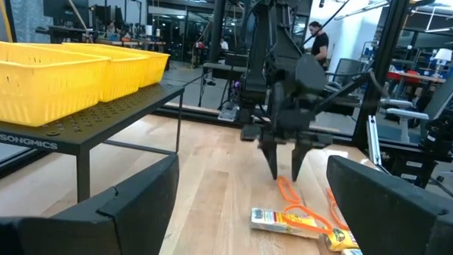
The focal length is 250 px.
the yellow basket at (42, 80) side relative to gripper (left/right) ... left
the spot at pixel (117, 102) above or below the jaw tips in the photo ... above
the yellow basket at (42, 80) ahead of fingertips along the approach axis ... 10.1 cm
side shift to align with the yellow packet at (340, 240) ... 13.5 cm right
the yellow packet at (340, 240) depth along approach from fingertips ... 15.7 cm
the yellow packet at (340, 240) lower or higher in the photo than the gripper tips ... lower
